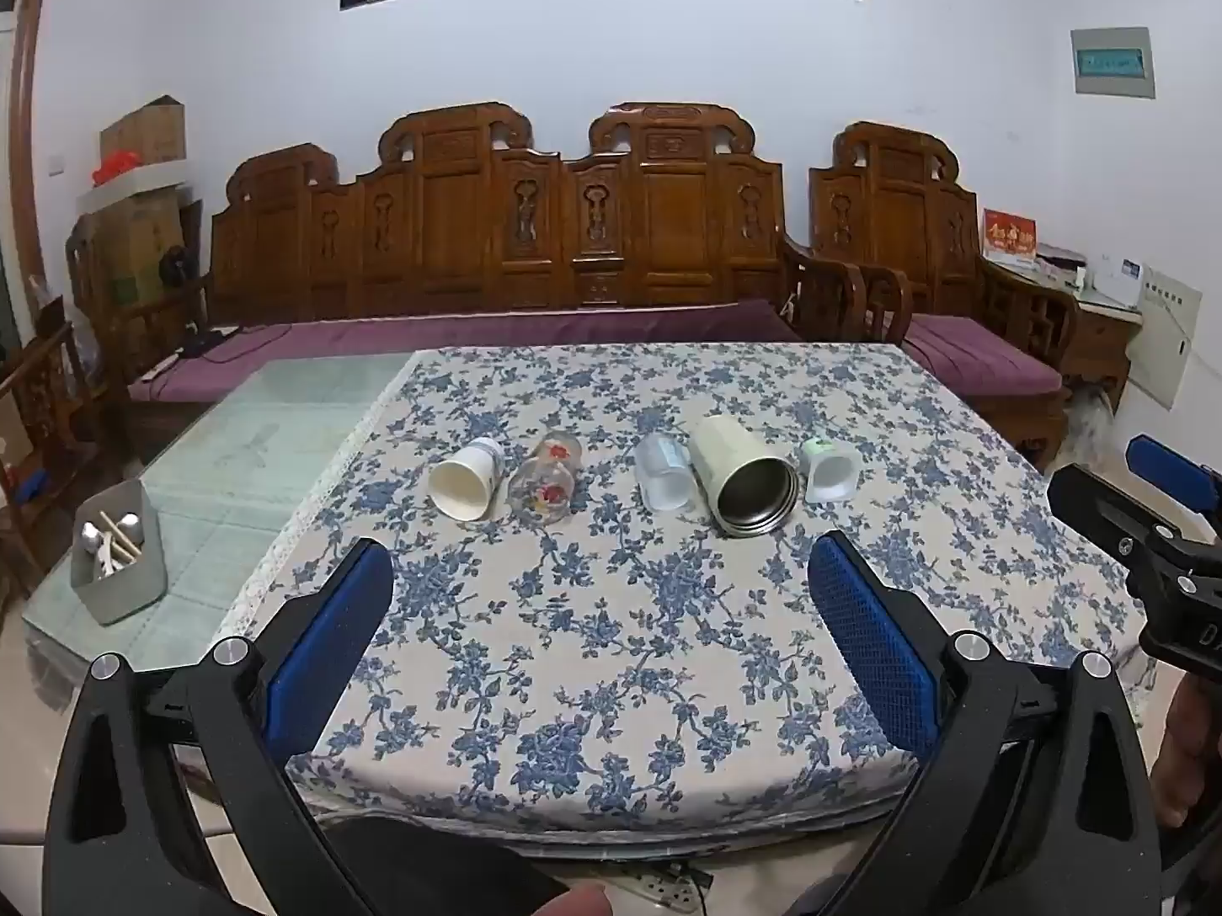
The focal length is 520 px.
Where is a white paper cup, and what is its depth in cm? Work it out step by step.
Position in the image: (467, 479)
Edges: (454, 453), (488, 508)
Size in pixels = sqrt((488 - 454)^2 + (508 - 453)^2) = 65 px
Actual size: about 6.7 cm
Depth = focal length * actual size / size in pixels = 520 * 6.7 / 65 = 53.6 cm
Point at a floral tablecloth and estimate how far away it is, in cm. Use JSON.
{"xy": [604, 631], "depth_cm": 39.8}
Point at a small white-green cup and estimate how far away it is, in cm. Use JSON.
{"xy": [833, 470], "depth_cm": 53.0}
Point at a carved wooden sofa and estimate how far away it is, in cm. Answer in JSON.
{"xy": [518, 243], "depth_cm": 155.9}
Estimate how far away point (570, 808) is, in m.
0.26
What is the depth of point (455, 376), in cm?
85.7
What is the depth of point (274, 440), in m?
0.68
